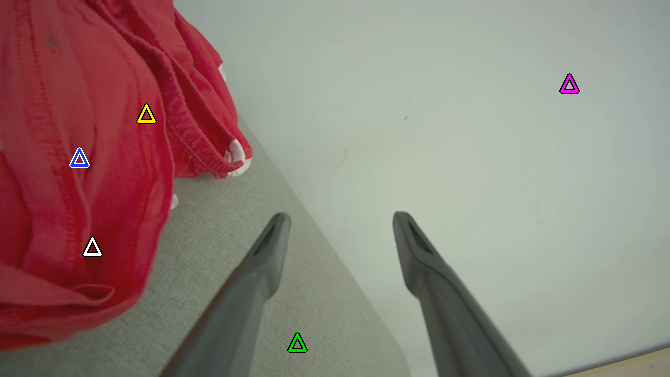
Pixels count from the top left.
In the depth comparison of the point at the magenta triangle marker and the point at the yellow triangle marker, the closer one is the point at the yellow triangle marker.
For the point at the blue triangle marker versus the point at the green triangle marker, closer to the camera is the point at the blue triangle marker.
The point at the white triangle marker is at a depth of 0.108 m.
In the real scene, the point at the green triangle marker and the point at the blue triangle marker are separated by 0.233 m, point to point.
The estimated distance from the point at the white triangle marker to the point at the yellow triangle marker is 0.077 m.
